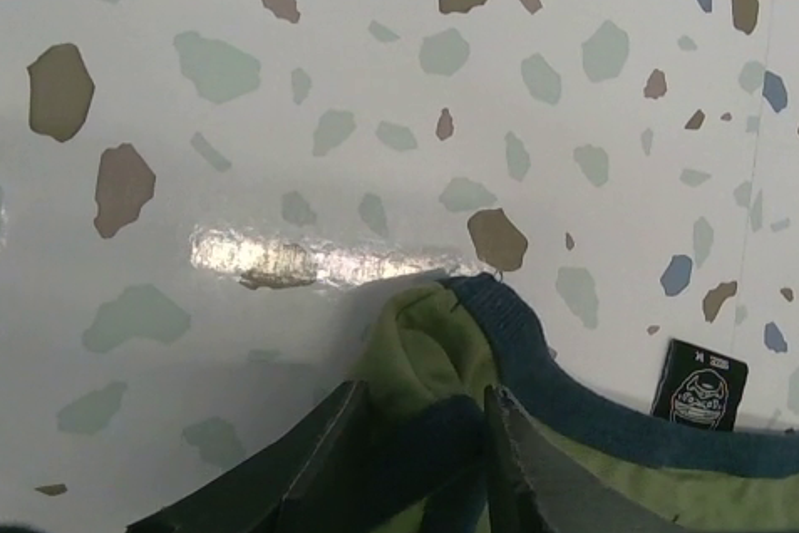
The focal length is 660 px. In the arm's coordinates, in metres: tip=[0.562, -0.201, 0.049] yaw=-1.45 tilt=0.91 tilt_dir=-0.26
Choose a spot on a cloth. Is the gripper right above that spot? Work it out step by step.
Cloth: at (448, 341)
Going straight down, the gripper lands at: (414, 391)
Gap right in the picture ≈ 0.011 m
Gap up in the picture ≈ 0.011 m
Picture right, in the arm's axes = (cos(yaw), sin(yaw)) = (cos(-1.45), sin(-1.45)) = (0.121, -0.993)
Picture up, in the arm's axes = (-sin(yaw), cos(yaw)) = (0.993, 0.121)
Move = gap right * picture right + gap up * picture up = 0.011 * (0.121, -0.993) + 0.011 * (0.993, 0.121) = (0.012, -0.010) m
Goal = tip + move = (0.562, -0.201) + (0.012, -0.010) = (0.574, -0.211) m
Distance to move = sqrt(0.012^2 + (-0.010)^2) = 0.016 m
Lined up (within 0.02 m)? 0.016 < 0.02, so yes
